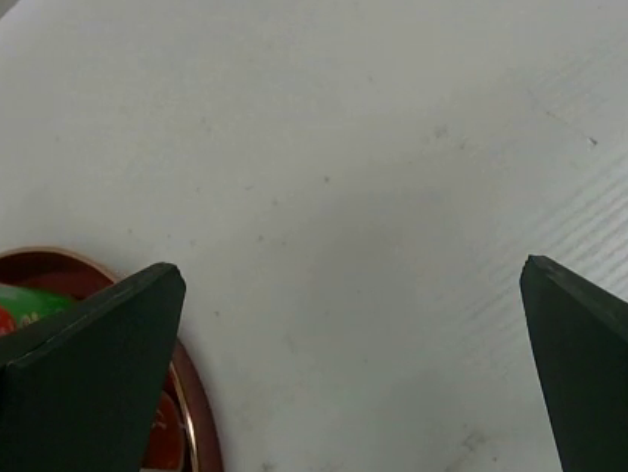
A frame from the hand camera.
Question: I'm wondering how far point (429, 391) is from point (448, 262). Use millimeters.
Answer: Estimated: 53 mm.

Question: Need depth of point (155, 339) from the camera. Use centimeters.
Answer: 13.5 cm from the camera.

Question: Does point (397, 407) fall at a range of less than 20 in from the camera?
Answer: yes

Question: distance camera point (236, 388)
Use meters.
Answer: That's 0.293 m.

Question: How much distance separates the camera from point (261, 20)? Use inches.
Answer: Roughly 13.6 in from the viewpoint.

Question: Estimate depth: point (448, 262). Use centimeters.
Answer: Its depth is about 25.1 cm.

